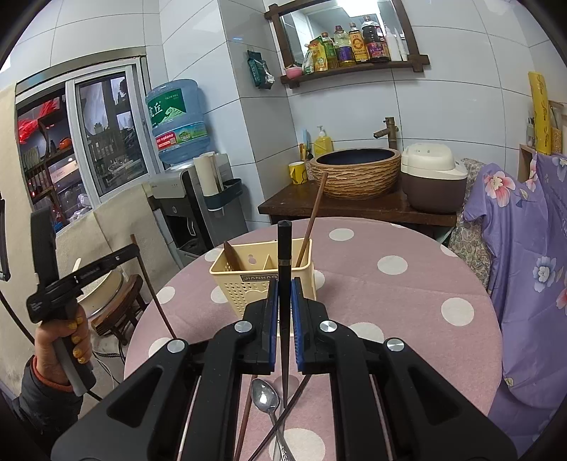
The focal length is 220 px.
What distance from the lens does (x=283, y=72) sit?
100.9 centimetres

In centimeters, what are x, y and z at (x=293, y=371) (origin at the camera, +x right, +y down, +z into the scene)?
(1.6, 21.9, 28.3)

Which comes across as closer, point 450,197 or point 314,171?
point 450,197

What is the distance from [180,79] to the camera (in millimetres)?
714

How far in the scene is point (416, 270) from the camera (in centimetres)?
40.7

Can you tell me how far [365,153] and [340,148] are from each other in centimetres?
19.3

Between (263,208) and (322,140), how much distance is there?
0.487 m

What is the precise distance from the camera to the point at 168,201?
93.3 centimetres

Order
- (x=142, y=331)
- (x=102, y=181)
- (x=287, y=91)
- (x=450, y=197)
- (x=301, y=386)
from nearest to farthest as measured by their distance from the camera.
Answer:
1. (x=301, y=386)
2. (x=142, y=331)
3. (x=450, y=197)
4. (x=102, y=181)
5. (x=287, y=91)

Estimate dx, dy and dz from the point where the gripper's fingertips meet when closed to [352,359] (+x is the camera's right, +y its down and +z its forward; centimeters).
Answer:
(2.0, 0.4, -7.3)

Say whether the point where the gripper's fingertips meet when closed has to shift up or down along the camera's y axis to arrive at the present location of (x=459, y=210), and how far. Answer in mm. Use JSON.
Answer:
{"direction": "up", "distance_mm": 96}

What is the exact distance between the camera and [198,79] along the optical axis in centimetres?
84.3

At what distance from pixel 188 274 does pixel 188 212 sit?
1.281 feet

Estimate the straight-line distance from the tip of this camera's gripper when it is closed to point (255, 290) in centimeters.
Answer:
18.1

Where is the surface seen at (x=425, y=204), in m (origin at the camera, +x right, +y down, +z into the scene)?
(0.445, -0.075, 0.579)

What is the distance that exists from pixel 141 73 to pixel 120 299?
115.5cm

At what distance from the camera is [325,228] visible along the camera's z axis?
66.2 cm

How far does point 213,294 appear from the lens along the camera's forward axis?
1.608ft

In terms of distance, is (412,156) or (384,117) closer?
(412,156)

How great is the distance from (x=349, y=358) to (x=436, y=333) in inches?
13.33

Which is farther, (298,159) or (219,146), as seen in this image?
(298,159)

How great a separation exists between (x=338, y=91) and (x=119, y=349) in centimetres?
144.4

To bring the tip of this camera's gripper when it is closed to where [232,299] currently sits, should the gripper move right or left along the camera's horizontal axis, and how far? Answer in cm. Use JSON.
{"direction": "left", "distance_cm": 8.0}

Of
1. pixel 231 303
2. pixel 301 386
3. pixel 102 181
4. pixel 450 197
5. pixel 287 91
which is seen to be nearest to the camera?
pixel 301 386

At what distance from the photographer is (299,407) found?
22.5cm

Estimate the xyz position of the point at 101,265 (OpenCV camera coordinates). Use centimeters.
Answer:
(-19.4, 3.9, 17.0)

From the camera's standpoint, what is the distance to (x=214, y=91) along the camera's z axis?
0.839m
